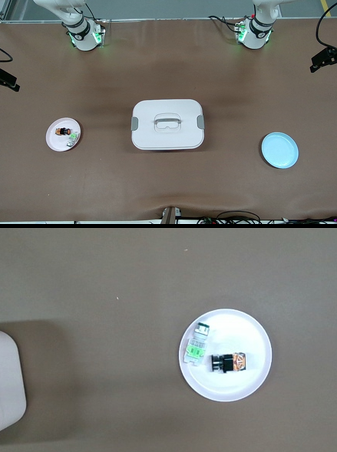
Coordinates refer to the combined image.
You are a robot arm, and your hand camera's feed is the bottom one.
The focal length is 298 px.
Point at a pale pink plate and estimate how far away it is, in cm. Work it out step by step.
Position in the image: (227, 391)
Edge pixels: (179, 355), (272, 355)
Apparent size = 272 - 179 = 93 px
Physical size: about 18.5 cm
Distance from the camera = focal length * physical size / apparent size = 298 * 18.5 / 93 = 59.3 cm
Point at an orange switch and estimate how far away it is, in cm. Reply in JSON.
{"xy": [229, 363], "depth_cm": 58.7}
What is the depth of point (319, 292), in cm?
58.9
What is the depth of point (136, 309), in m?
0.600
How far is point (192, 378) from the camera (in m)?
0.605
